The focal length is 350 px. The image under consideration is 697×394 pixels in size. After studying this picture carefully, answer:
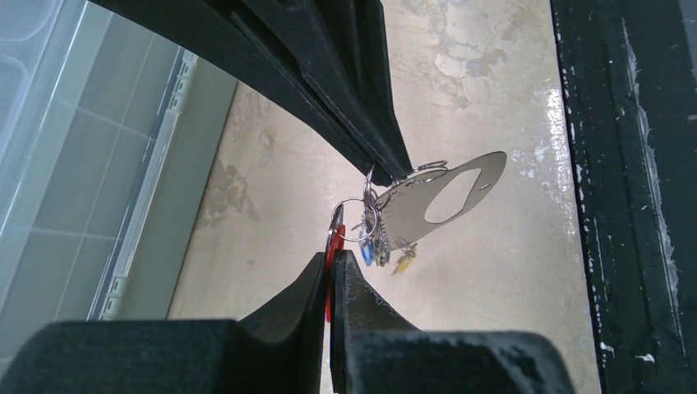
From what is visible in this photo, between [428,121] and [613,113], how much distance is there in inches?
7.44

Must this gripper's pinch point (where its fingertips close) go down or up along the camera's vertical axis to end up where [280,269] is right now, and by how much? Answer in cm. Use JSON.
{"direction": "down", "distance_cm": 6.1}

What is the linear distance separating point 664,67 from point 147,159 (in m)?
0.542

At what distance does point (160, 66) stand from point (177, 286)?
27.6 centimetres

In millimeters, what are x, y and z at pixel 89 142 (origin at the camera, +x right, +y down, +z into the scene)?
(-247, -54, 325)

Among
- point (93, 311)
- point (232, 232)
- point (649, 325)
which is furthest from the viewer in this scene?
point (232, 232)

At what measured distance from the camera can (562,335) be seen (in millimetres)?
337

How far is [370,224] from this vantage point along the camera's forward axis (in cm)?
15.4

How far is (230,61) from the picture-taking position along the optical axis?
0.115 m

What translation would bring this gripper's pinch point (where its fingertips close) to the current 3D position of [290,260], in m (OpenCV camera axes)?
(-0.069, 0.050, 0.282)

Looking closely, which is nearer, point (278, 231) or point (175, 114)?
point (175, 114)

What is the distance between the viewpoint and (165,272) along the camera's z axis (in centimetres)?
43.7

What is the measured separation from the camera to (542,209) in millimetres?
365

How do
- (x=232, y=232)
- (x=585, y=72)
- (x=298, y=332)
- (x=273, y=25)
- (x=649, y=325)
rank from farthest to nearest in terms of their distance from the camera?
(x=232, y=232) → (x=585, y=72) → (x=649, y=325) → (x=273, y=25) → (x=298, y=332)

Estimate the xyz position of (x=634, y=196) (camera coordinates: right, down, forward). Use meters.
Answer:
(0.273, -0.003, 0.340)

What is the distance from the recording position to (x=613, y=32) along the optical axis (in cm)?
37.5

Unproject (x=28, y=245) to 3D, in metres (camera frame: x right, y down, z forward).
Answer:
(-0.276, 0.039, 0.296)

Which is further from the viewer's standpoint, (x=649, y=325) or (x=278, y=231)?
(x=278, y=231)

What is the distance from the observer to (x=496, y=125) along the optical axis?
1.299 ft

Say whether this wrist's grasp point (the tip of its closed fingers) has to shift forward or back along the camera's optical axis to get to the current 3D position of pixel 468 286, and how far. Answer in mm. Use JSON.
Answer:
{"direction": "forward", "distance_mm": 221}

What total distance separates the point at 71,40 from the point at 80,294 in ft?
0.769

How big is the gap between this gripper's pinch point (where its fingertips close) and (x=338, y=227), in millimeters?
13

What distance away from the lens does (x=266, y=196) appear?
0.457 metres

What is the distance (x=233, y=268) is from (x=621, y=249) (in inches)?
16.84

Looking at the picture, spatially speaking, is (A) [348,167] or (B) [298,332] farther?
(A) [348,167]

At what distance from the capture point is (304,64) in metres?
0.115

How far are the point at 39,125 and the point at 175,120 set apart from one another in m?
0.116
